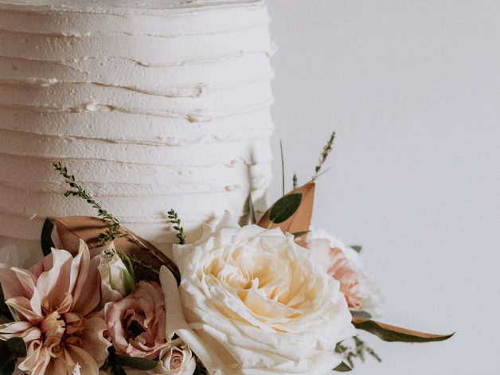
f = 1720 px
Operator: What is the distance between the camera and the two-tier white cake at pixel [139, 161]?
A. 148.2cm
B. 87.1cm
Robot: B
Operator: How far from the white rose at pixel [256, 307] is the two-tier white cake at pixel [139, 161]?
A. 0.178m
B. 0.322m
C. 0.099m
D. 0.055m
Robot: C
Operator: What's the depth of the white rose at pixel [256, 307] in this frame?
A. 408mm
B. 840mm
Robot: B
